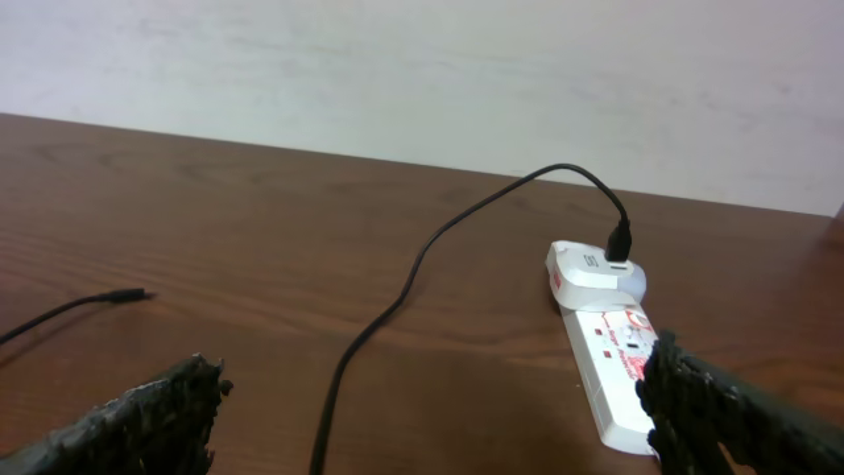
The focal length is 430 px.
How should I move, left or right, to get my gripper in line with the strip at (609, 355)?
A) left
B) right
B

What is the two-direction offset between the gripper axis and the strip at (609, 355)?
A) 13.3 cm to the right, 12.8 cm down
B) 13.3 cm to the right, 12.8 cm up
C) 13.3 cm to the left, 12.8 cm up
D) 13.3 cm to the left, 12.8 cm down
A

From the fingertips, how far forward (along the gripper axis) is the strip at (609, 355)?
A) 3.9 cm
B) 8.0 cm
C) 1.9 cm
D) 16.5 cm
D

